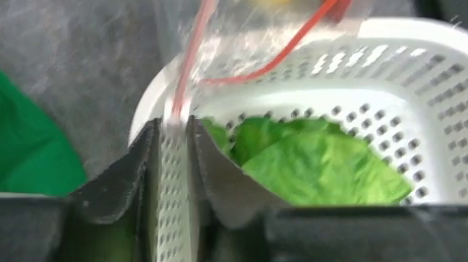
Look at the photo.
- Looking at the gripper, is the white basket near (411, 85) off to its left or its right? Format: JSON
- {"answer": "right"}
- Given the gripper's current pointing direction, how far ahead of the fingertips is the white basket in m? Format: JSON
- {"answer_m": 0.100}
